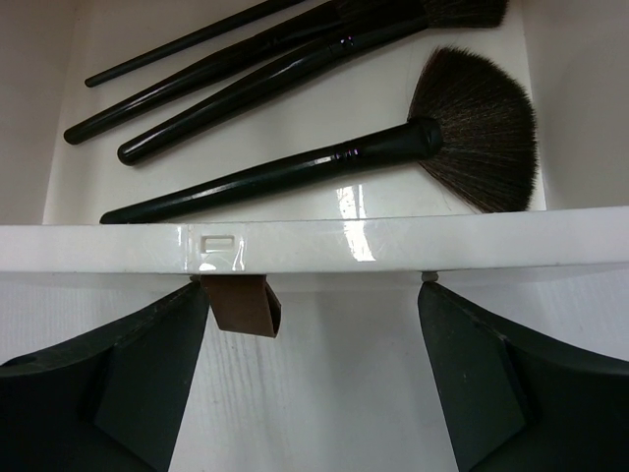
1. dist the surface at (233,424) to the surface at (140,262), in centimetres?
15.8 centimetres.
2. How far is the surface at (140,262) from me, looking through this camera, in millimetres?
117 millimetres.
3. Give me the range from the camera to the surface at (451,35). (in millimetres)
224 millimetres.
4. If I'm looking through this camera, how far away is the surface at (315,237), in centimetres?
11.5 centimetres.
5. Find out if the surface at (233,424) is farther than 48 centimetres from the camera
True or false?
False.
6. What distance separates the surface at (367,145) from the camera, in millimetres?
205 millimetres.
